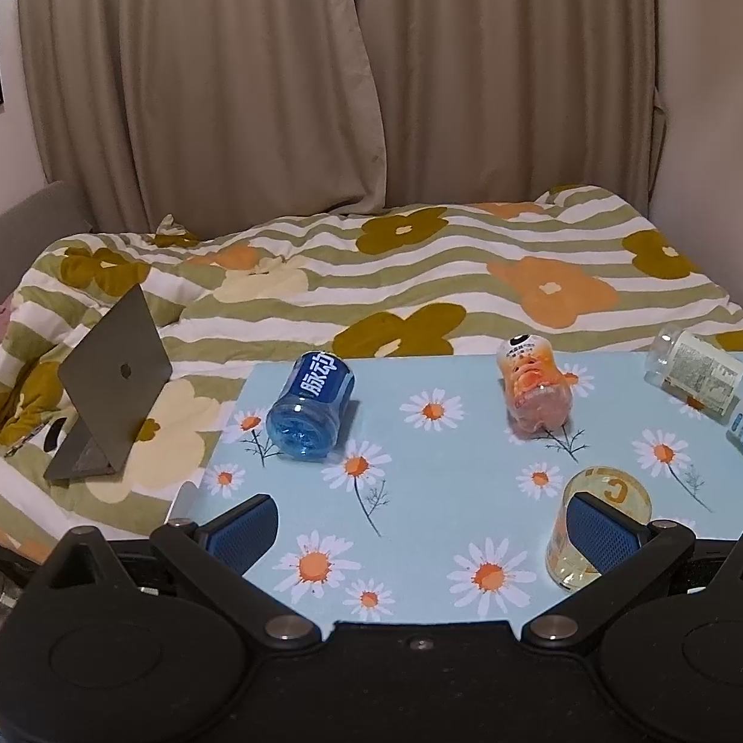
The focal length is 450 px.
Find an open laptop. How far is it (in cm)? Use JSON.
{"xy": [112, 381], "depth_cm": 62.2}
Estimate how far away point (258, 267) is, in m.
1.075
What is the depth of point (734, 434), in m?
0.389
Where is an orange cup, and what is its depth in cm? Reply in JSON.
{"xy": [529, 387], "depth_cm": 38.5}
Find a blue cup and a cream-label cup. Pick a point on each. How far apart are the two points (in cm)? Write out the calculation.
Blue cup: pixel (311, 406), depth: about 37.4 cm
Cream-label cup: pixel (693, 372), depth: about 40.5 cm
Offset in the image plane: about 37.6 cm
Depth offset = 40.5 - 37.4 = 3.1 cm
Straight-line distance = sqrt(offset in the image plane^2 + depth offset^2) = sqrt(37.6^2 + 3.1^2) = 37.7 cm
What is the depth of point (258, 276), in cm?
103.3
